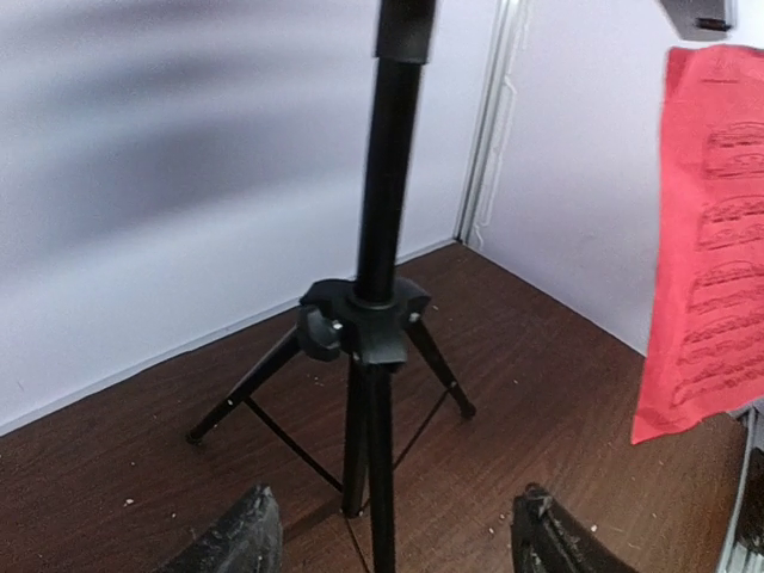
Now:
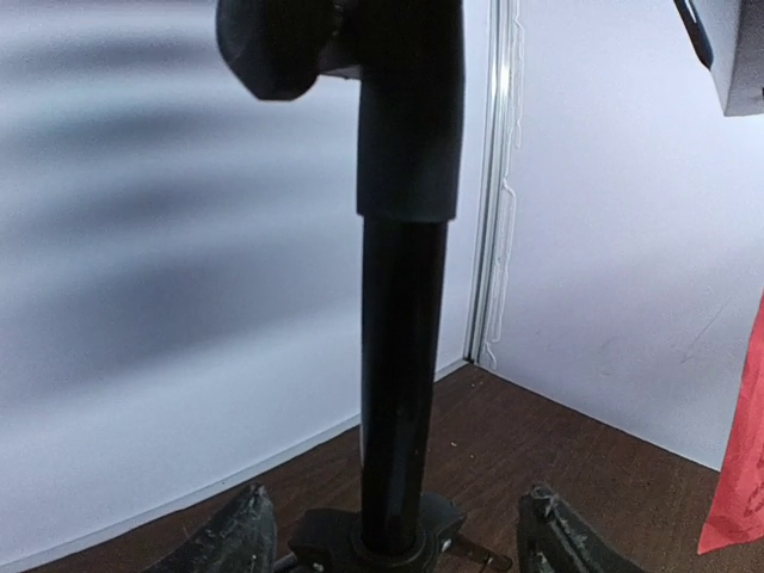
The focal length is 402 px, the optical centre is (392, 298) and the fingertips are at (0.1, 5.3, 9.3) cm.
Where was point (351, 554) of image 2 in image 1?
[345, 301]
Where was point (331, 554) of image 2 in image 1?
[331, 301]
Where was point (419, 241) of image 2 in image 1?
[405, 79]
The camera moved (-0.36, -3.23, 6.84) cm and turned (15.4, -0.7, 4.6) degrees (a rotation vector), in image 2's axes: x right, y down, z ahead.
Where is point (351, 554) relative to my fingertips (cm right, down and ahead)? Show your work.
In image 1: (345, 301)
Lens distortion: too large to triangulate
Estimated depth: about 12.3 cm
Right of the camera: about -1.4 cm
Down from the camera: about 9.1 cm
From the fingertips = (right, down, depth) - fingertips = (-1.4, 9.1, 12.3) - (0.1, 5.3, 9.3) = (-1.5, 3.8, 3.0) cm
If I closed now, would that point be between the fingertips? no
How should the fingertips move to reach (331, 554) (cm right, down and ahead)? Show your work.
In image 1: (331, 301)
Lens distortion: too large to triangulate
Estimated depth: about 12.3 cm
Right of the camera: about -2.2 cm
Down from the camera: about 9.2 cm
From the fingertips = (right, down, depth) - fingertips = (-2.2, 9.2, 12.3) - (0.1, 5.3, 9.3) = (-2.3, 3.9, 3.0) cm
If I closed now, would that point be between the fingertips? no
